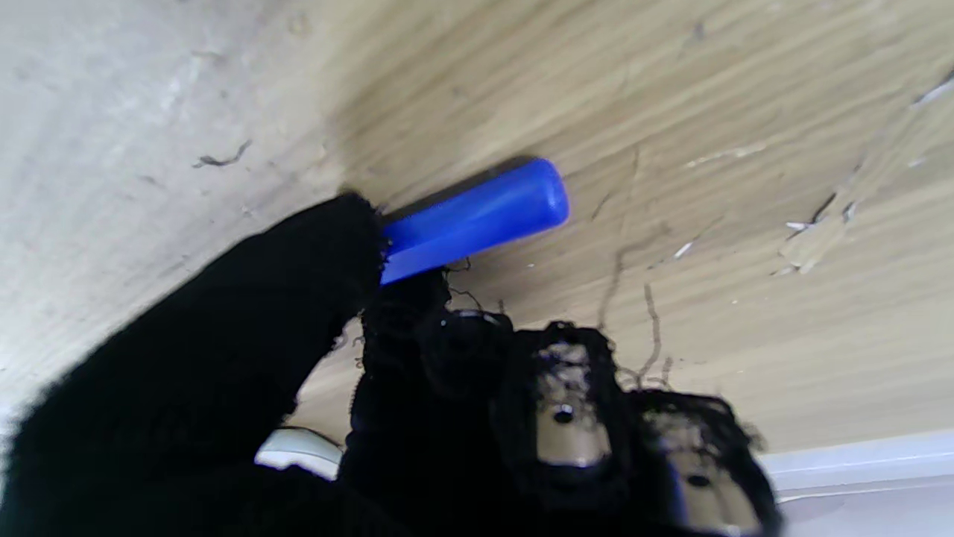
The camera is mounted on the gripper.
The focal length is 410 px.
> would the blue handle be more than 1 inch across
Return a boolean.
false
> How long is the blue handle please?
1.7 inches
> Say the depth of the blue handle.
3.3 inches
